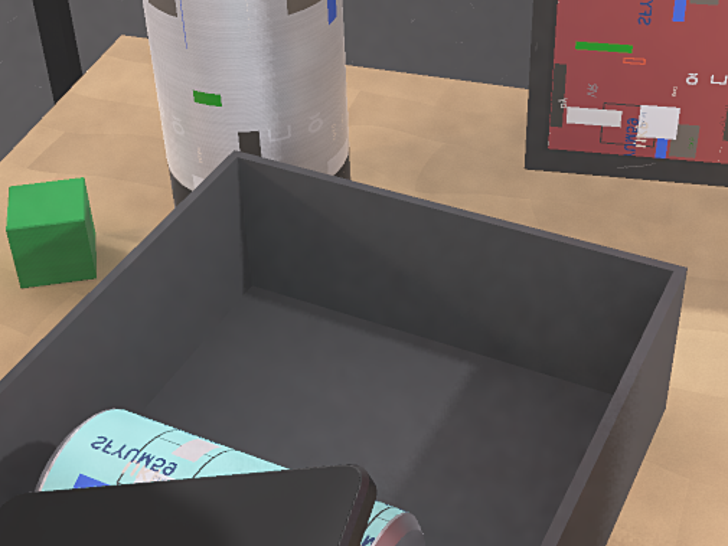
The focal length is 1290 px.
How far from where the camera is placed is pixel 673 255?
61.1 centimetres

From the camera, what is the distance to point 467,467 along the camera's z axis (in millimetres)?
507

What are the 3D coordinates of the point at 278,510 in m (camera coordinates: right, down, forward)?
(-0.024, 0.066, 0.358)

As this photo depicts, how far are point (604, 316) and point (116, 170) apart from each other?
11.55 inches

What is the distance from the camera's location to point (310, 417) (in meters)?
0.532

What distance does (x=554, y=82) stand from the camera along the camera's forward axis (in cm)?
49.0

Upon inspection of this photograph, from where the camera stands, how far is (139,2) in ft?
8.255

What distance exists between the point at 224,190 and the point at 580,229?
0.184 meters

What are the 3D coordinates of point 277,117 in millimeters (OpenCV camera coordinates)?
(-38, -68, 562)

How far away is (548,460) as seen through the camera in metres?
0.509

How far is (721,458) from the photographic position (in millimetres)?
510

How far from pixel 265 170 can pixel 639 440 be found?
0.192m

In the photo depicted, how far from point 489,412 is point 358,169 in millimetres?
192

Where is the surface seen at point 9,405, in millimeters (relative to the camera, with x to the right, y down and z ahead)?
(-124, 46, 452)

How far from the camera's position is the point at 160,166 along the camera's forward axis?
685 mm

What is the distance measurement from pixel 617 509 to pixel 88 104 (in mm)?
404

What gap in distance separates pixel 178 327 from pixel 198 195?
58mm

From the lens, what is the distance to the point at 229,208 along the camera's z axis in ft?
1.838
